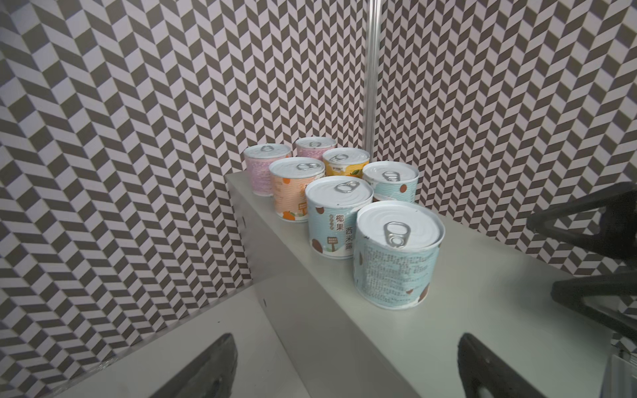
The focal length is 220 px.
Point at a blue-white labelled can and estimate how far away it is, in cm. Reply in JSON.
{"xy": [399, 228], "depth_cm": 18.9}
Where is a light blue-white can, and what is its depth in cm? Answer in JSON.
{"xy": [392, 177], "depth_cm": 28.2}
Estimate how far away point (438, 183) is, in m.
0.711
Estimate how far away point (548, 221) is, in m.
0.224
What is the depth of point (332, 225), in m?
0.227
